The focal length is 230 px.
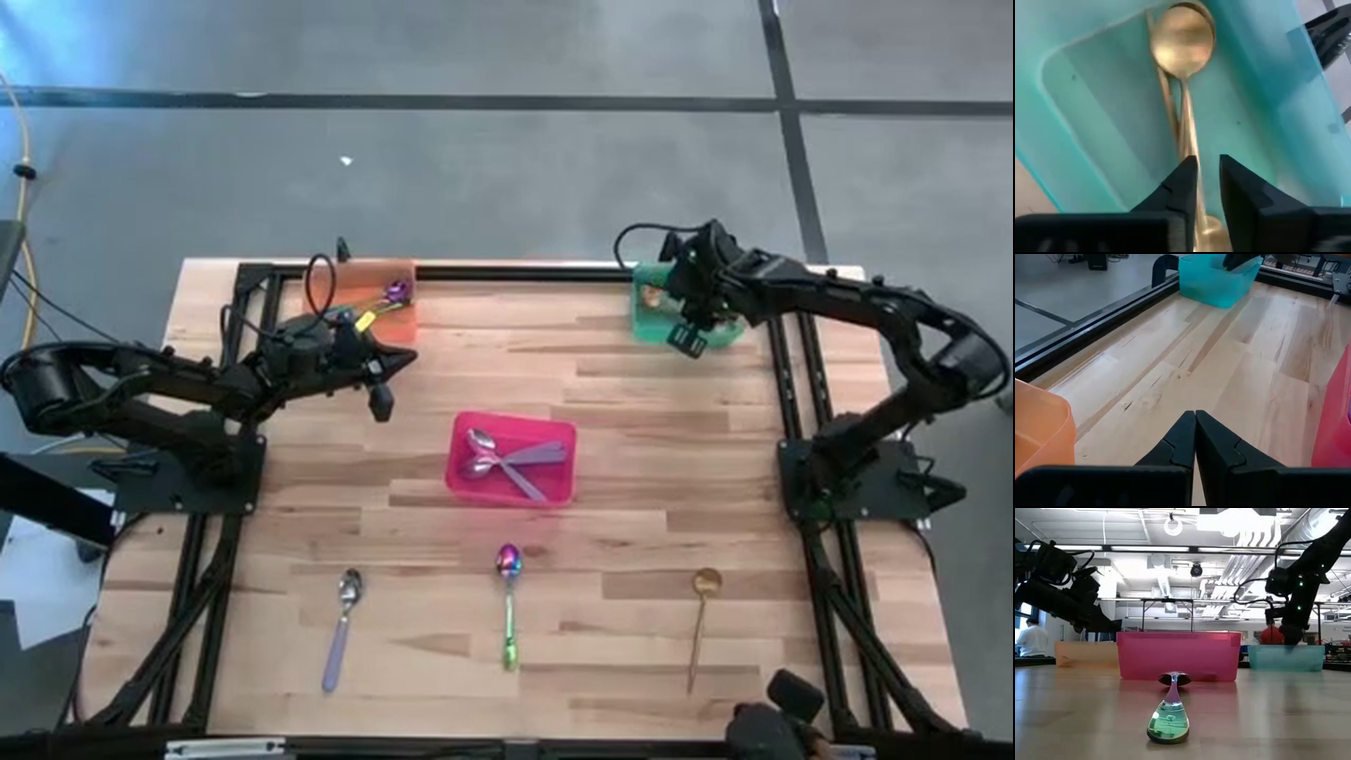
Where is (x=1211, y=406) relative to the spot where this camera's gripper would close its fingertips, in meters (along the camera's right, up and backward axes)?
(0.023, -0.008, -0.134)

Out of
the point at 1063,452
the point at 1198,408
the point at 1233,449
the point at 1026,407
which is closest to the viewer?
the point at 1233,449

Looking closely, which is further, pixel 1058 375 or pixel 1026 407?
pixel 1058 375

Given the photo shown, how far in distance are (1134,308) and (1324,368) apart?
301 millimetres

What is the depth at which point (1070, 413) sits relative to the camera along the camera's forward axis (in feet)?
0.439

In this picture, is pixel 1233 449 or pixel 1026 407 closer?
pixel 1233 449

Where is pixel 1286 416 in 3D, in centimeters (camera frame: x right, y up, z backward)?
(11.0, -3.9, -24.5)

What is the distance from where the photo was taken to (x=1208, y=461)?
0.255ft

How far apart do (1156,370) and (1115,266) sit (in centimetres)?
375.6

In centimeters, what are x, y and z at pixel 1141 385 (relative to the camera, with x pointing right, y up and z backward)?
(-4.7, -0.6, -25.5)

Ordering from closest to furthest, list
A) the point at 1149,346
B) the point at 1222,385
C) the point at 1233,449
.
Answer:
the point at 1233,449 < the point at 1222,385 < the point at 1149,346

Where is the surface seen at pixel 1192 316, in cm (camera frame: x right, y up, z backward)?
(1.7, 11.1, -40.0)

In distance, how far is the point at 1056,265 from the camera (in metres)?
3.193

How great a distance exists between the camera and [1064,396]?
0.746ft

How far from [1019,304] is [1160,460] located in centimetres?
285.8

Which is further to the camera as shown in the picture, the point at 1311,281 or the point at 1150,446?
the point at 1311,281

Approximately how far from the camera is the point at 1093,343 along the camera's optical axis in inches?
11.93

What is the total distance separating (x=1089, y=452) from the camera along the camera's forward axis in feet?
0.607

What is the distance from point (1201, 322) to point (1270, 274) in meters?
0.352

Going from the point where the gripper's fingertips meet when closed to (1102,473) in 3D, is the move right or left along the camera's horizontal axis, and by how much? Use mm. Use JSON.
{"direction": "left", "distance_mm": 19}

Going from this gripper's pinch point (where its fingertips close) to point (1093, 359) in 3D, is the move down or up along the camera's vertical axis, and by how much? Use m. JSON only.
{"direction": "up", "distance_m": 0.045}

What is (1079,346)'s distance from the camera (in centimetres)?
28.8

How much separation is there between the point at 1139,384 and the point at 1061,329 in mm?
2048

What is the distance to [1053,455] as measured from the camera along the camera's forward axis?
0.127 metres

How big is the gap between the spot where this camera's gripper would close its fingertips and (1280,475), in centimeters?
7.3

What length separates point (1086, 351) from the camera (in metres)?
0.288

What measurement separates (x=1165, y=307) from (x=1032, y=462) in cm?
35.1
